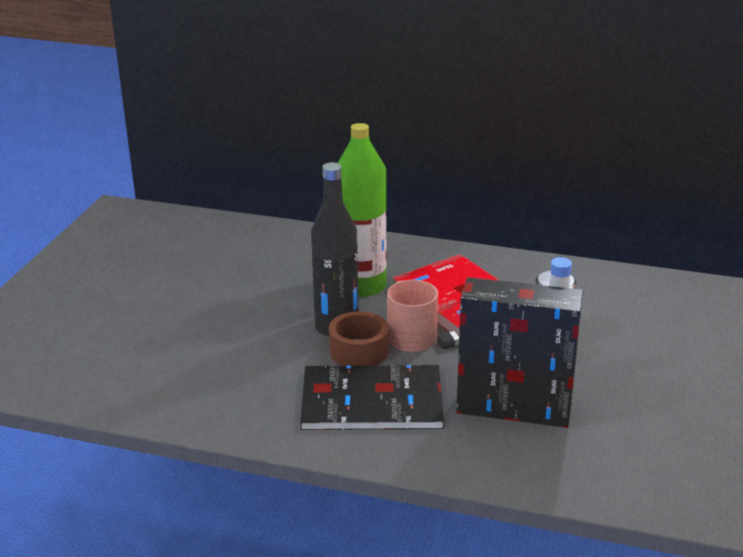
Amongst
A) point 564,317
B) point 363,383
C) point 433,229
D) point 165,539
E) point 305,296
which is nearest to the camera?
point 564,317

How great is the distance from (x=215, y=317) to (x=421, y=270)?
1.252 ft

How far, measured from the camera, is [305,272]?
209.8 cm

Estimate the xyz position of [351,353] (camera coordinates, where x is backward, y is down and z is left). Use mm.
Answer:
(-1818, 121, 32)

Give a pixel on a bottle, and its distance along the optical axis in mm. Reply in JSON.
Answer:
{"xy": [333, 254], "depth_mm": 1829}

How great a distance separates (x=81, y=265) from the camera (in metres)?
2.13

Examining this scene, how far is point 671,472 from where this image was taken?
1605mm

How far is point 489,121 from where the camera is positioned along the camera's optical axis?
2.22 metres

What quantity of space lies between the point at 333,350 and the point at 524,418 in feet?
1.10

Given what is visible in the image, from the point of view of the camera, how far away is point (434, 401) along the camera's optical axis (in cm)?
173.1

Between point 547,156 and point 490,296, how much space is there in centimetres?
68.0

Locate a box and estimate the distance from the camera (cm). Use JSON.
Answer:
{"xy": [517, 351], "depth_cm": 164.4}

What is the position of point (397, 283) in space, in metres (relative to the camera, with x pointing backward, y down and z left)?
(-1.889, 0.009, -0.044)

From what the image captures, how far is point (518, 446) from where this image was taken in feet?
5.44

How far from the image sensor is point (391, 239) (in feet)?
7.23

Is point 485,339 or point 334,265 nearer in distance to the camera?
point 485,339

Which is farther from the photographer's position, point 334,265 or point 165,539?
point 165,539

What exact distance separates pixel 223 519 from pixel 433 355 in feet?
3.18

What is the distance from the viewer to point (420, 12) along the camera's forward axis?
2.15m
